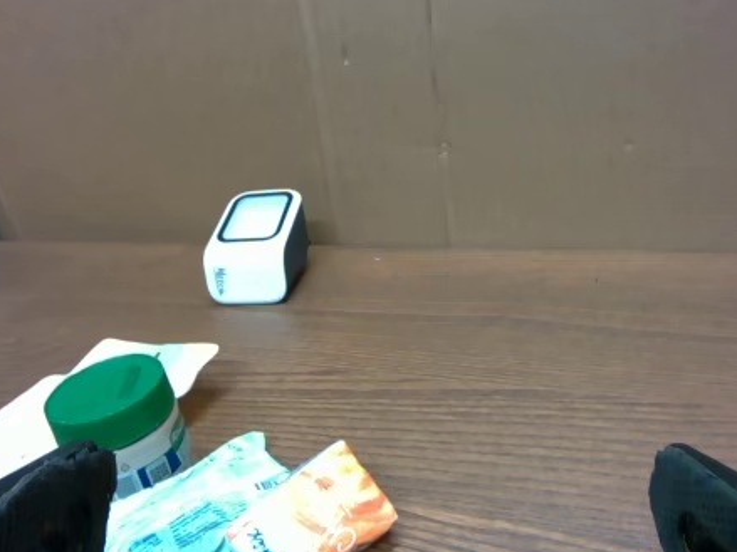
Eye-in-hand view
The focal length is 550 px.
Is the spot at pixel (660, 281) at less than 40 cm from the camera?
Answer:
no
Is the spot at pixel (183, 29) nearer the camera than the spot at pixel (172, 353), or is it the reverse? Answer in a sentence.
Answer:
The spot at pixel (172, 353) is in front.
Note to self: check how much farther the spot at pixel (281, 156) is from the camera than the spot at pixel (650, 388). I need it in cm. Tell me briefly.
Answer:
Approximately 31.1 cm.
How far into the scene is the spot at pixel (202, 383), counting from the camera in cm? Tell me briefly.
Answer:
Roughly 46.5 cm.
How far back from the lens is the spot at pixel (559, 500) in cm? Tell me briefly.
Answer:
Around 30.5 cm.
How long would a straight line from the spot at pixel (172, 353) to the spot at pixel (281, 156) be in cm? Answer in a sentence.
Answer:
It comes to 31.9 cm.
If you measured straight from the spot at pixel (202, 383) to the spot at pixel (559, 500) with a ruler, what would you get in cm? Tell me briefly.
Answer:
Just about 29.8 cm.
